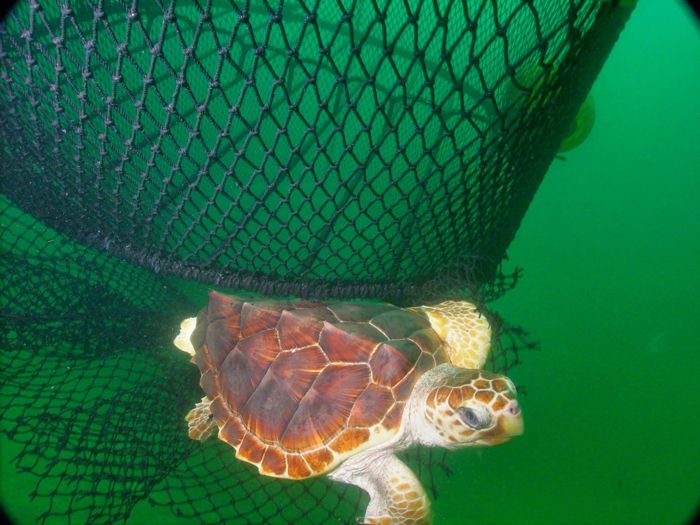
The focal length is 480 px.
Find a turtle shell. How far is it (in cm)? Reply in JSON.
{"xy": [309, 378], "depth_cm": 107.6}
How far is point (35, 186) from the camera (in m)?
1.337
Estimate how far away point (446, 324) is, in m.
1.262
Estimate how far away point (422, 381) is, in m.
1.104
